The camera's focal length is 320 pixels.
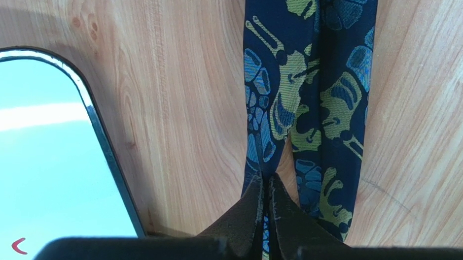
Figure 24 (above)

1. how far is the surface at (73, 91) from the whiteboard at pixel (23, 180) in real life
approximately 0.060 meters
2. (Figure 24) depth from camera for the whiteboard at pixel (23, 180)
approximately 0.191 meters
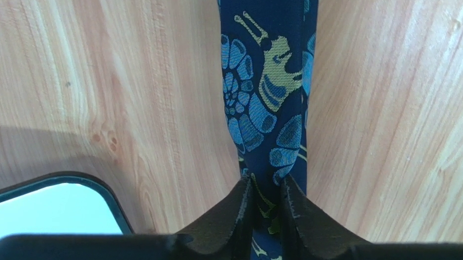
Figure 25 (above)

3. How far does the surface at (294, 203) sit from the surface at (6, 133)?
approximately 0.199 meters
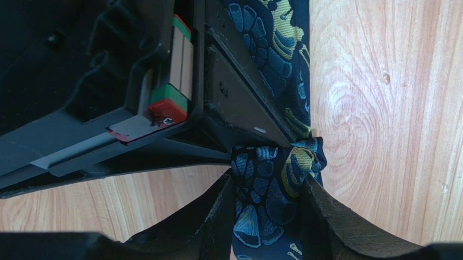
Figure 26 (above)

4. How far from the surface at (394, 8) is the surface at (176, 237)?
approximately 0.133 meters
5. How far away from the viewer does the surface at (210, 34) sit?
approximately 0.098 meters
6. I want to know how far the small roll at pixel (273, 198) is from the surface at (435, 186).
approximately 0.099 meters
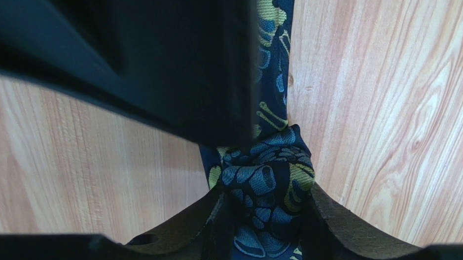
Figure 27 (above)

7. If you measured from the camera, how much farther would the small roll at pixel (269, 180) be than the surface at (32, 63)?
approximately 0.061 meters
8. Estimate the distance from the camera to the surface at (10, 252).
approximately 0.035 meters
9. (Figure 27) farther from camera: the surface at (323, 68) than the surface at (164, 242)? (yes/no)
yes
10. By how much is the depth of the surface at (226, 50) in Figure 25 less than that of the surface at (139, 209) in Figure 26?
0.065 meters
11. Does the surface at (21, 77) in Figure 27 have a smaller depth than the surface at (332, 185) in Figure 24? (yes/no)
yes
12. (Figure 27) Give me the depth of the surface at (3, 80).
approximately 0.133 meters
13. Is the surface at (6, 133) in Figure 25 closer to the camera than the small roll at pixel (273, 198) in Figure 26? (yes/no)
no
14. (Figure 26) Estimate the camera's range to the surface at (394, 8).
approximately 0.138 meters
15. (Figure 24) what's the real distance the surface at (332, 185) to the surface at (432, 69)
approximately 0.072 meters
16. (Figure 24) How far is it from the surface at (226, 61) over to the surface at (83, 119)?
approximately 0.086 meters
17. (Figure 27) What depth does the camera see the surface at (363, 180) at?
approximately 0.161 meters
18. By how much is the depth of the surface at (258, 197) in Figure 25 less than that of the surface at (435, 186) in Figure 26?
0.029 meters
